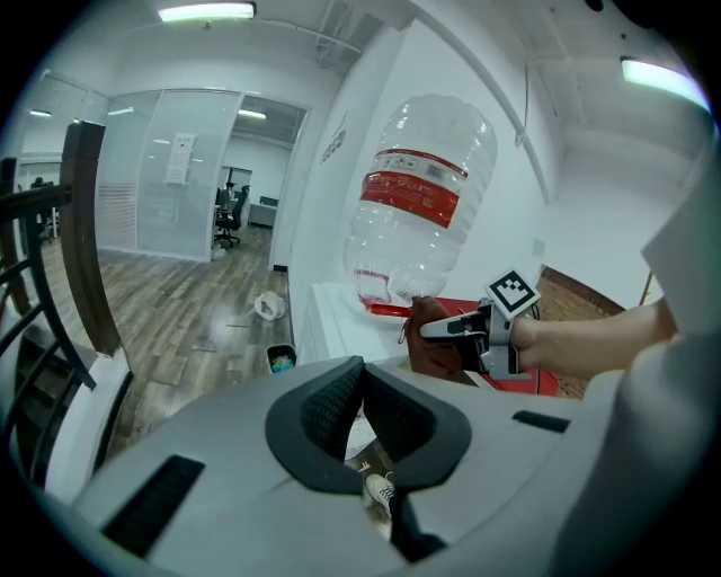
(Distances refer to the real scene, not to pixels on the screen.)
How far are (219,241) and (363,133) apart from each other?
11.178ft

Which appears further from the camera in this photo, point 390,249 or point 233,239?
point 233,239

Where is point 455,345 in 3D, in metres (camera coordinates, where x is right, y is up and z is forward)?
(0.157, -0.103, 0.249)

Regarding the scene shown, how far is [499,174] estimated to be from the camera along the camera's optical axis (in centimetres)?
78.4

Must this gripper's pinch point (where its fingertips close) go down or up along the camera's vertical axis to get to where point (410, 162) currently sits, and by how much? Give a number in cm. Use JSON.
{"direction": "up", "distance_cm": 24.1}

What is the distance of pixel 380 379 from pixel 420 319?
23.7cm

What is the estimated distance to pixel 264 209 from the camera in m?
4.128

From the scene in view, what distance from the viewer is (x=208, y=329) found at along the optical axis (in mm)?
1032

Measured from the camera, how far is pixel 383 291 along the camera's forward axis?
0.308 meters

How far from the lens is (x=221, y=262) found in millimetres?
2044

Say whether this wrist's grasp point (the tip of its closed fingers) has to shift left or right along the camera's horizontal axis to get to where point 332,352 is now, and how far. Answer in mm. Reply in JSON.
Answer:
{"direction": "left", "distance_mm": 51}

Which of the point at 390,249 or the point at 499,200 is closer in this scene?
the point at 390,249

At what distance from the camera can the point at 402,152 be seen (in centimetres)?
23.1

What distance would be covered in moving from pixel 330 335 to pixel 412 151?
0.332 metres

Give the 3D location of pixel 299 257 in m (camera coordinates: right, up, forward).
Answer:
(-0.512, 0.214, 1.369)

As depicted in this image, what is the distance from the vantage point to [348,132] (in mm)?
671

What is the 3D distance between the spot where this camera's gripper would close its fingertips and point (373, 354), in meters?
0.169

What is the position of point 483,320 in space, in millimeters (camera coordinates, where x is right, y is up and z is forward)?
(191, -58, 226)

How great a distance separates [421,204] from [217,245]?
312.4 centimetres

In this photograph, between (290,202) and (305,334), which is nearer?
(305,334)

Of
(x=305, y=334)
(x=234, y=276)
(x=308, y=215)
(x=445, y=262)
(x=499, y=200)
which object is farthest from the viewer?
(x=234, y=276)

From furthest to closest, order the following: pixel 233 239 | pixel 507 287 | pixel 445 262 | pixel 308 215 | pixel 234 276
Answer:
pixel 233 239 → pixel 234 276 → pixel 308 215 → pixel 445 262 → pixel 507 287

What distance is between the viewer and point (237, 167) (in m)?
3.617

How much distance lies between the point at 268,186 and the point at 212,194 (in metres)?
3.092

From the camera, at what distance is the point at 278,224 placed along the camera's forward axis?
2096 millimetres

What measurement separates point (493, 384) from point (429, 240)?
512 millimetres

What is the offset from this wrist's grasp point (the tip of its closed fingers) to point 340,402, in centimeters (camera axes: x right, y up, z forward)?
(-1.8, -1.1, -3.0)
